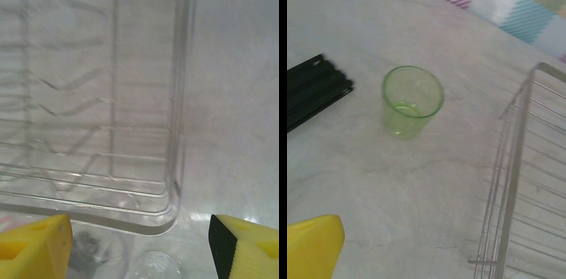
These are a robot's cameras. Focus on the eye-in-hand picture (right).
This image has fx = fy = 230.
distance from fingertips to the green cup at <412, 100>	11.0 in
